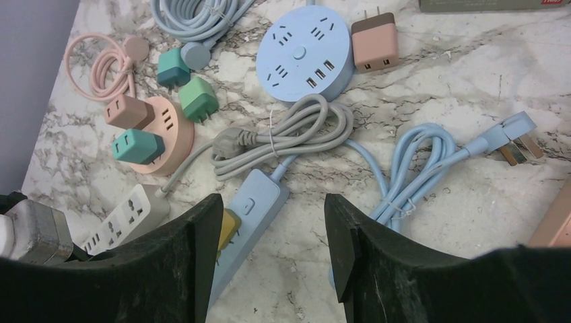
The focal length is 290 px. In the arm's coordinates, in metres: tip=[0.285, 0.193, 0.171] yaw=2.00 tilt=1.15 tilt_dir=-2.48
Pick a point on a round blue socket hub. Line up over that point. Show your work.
Round blue socket hub: at (304, 51)
Spot straight below the gripper: (352, 212)
Error right in the image ~ -0.031 m
Error up in the image ~ 0.165 m
Image right, in the arm's axes = (cos(yaw), sin(yaw)) = (cos(2.00), sin(2.00)) = (-0.416, 0.909)
Image up, in the arm's axes = (-sin(yaw), cos(yaw)) = (-0.909, -0.416)
Move = error right * image right + error up * image up = -0.031 * (-0.416, 0.909) + 0.165 * (-0.909, -0.416) = (-0.137, -0.097) m
Target = tip + move = (0.285, 0.193) + (-0.137, -0.097) = (0.148, 0.096) m
Distance to move = sqrt((-0.137)**2 + (-0.097)**2) = 0.168 m
Already lined up (within 0.02 m)? 0.168 >= 0.02, so no
